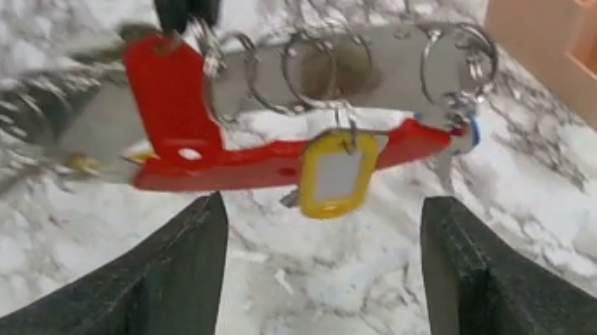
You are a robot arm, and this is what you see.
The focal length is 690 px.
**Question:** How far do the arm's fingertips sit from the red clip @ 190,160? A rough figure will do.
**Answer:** 53 mm.

